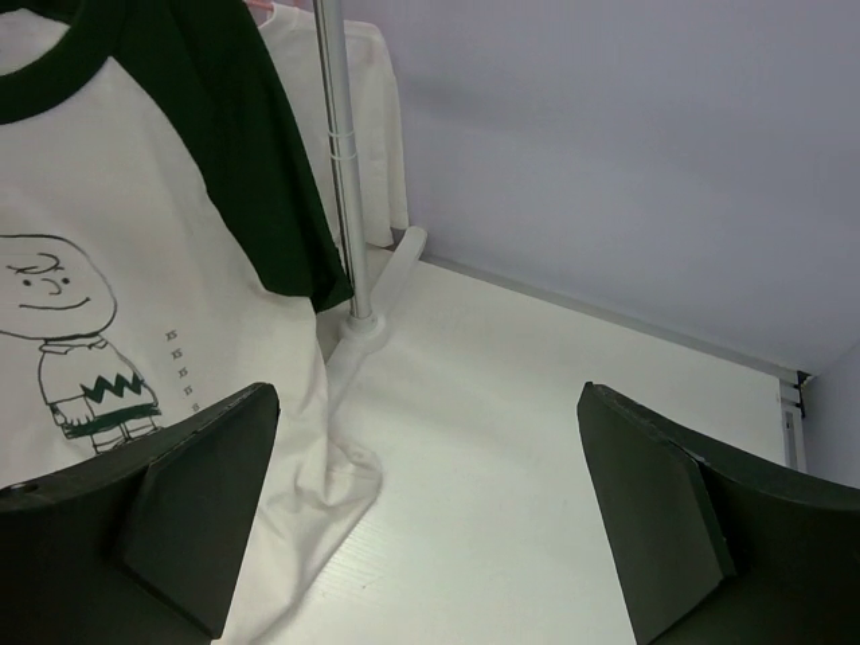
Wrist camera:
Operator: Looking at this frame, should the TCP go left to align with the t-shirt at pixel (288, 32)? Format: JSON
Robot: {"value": true}
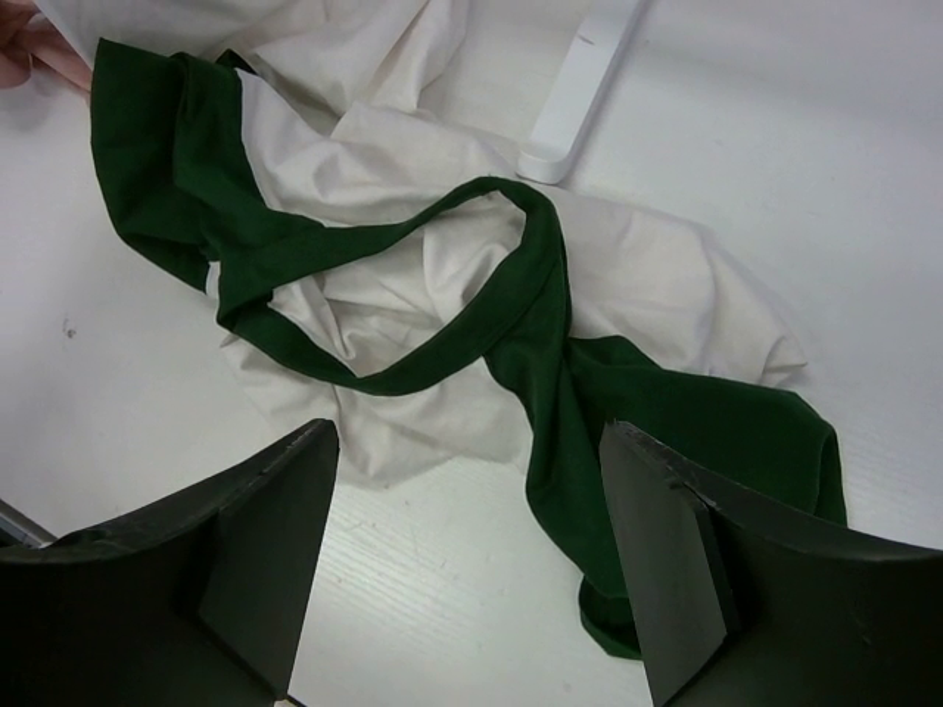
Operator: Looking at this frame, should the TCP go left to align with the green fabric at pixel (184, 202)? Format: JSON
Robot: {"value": true}
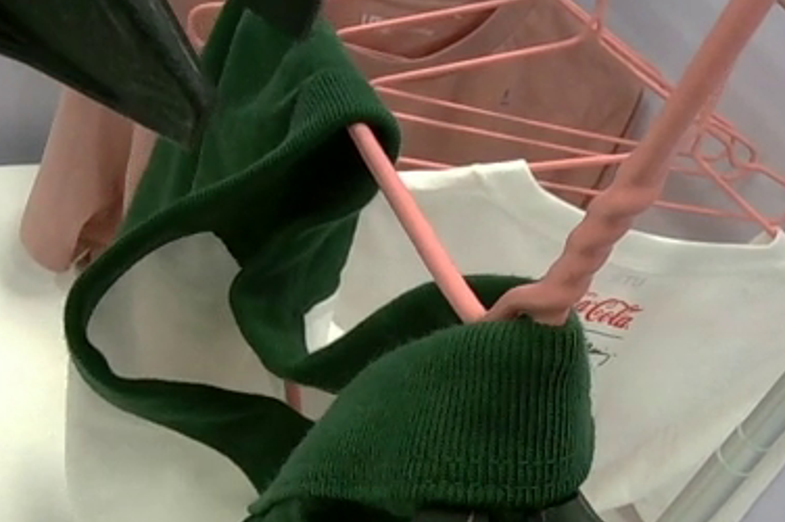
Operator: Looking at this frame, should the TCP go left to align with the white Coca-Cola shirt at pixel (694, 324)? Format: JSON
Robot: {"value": false}
